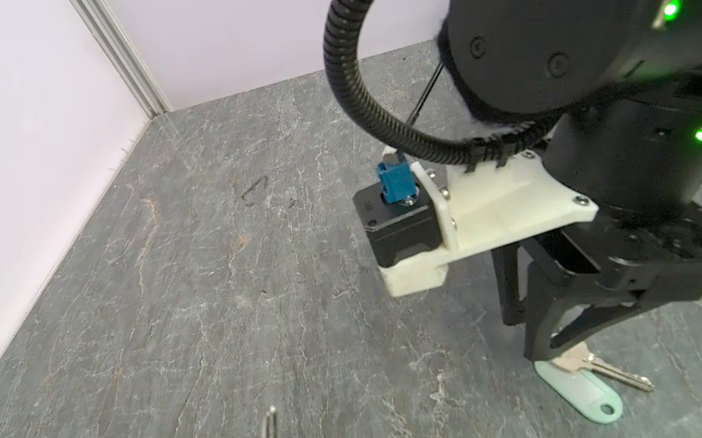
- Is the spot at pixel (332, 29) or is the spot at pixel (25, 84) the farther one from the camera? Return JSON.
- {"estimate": "spot at pixel (25, 84)"}
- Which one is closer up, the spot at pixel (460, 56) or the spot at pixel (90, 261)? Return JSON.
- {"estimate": "spot at pixel (460, 56)"}
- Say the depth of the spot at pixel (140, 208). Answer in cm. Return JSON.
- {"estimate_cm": 56.6}
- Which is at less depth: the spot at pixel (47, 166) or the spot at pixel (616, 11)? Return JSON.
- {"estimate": "spot at pixel (616, 11)"}
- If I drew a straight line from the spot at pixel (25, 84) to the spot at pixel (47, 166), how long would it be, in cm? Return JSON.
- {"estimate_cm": 11.4}
